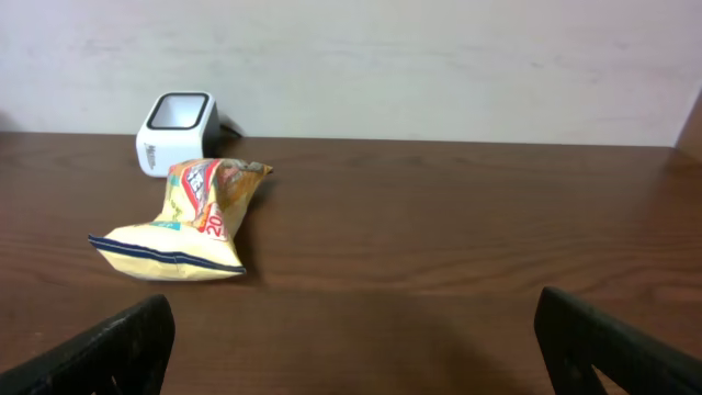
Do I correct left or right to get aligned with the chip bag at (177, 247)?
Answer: Confirmed: left.
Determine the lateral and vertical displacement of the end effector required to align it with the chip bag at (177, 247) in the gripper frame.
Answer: It's 14.0 centimeters left and 8.7 centimeters down in the gripper's frame.
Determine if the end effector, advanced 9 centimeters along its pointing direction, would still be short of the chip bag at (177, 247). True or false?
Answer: true
